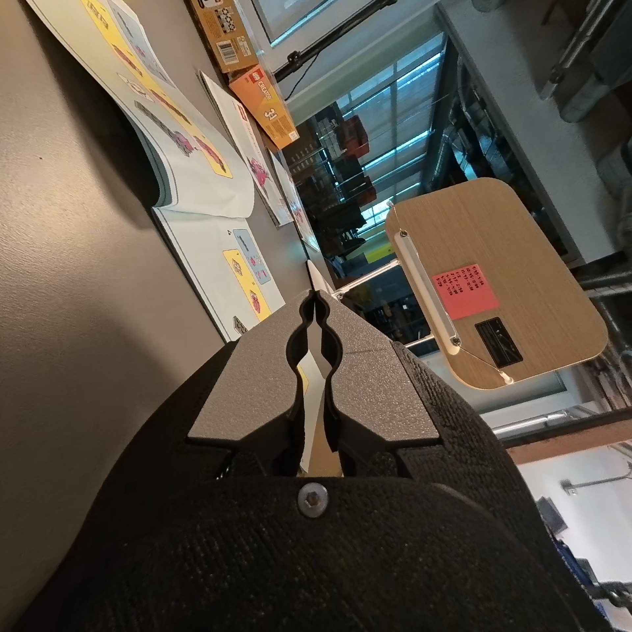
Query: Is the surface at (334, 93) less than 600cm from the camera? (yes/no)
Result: yes
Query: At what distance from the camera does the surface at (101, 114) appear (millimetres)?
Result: 145mm
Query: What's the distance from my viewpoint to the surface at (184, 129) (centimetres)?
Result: 18.0cm
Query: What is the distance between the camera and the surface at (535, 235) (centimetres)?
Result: 43.8cm
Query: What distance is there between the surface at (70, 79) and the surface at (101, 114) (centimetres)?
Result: 1.6cm
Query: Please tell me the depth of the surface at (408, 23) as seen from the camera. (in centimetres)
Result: 281.1cm
